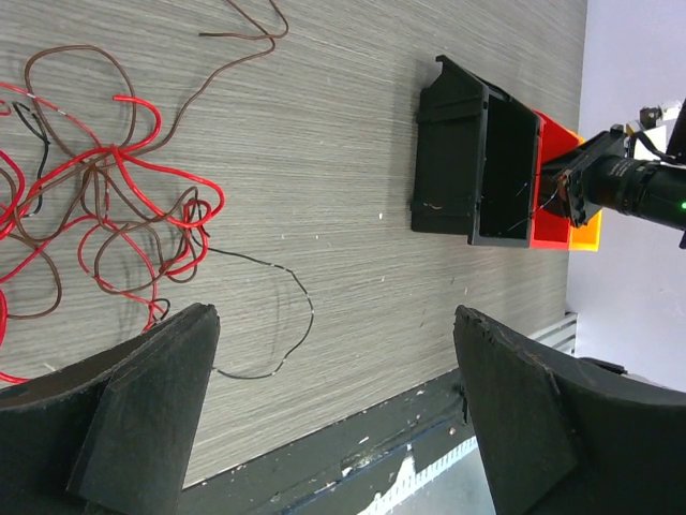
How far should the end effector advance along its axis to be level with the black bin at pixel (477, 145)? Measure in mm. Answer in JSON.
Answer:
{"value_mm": 233}
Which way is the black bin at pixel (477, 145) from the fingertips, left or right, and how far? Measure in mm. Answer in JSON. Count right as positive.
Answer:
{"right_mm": 124}
